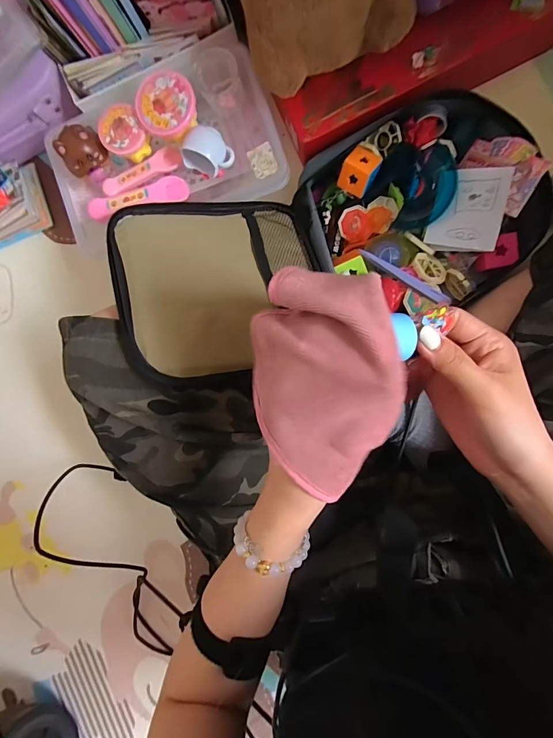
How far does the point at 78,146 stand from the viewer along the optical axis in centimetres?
44.5

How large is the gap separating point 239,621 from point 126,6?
598 millimetres

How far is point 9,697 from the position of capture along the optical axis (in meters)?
0.613

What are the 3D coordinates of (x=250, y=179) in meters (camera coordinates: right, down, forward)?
(-0.033, -0.236, 0.478)

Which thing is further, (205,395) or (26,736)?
(26,736)

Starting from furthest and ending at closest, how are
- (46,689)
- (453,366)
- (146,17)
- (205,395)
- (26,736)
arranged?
(46,689) → (26,736) → (146,17) → (205,395) → (453,366)

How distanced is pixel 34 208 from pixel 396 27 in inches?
19.99

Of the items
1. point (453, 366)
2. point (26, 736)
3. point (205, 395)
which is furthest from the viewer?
point (26, 736)

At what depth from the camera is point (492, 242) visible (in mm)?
412

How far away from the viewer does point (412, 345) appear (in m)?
0.224

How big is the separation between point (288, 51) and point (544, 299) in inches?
13.54

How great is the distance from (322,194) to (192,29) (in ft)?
0.773

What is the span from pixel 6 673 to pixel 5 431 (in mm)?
388

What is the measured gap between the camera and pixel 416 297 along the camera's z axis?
43.8 centimetres

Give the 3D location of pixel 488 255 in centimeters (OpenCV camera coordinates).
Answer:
(24.4, -13.0, 44.2)

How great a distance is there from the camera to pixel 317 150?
18.01 inches

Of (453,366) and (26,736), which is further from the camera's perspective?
(26,736)

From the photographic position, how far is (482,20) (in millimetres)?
421

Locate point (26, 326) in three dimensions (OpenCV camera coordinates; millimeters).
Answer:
(-379, -64, 582)

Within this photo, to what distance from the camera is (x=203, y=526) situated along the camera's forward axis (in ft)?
1.345

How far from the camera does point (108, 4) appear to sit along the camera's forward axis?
40.1cm

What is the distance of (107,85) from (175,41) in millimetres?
96

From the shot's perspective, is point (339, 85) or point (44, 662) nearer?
point (339, 85)
